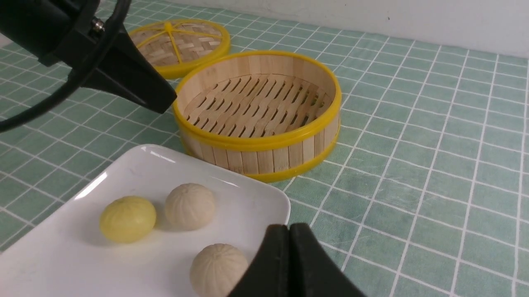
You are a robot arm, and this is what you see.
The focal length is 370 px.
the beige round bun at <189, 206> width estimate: 5.1 centimeters
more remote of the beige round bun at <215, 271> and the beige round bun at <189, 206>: the beige round bun at <189, 206>
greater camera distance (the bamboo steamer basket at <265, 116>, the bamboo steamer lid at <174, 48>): the bamboo steamer lid
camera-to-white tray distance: 38.8 centimeters
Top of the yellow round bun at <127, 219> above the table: 5.3 centimeters
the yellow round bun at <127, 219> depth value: 36.9 centimeters
